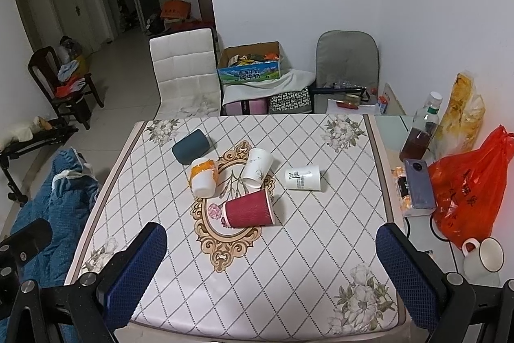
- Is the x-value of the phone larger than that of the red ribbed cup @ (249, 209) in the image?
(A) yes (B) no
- (A) yes
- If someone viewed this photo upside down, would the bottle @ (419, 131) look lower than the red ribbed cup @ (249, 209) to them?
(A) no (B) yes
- (B) yes
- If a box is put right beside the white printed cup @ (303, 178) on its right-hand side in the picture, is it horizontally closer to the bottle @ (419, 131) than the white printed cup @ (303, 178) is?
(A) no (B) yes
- (B) yes
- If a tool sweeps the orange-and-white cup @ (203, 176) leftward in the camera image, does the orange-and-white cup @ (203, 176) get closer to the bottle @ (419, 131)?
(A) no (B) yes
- (A) no
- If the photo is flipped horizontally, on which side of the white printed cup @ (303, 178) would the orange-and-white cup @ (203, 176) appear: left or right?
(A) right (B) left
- (A) right
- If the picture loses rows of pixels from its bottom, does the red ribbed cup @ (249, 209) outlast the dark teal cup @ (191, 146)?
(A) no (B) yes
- (A) no
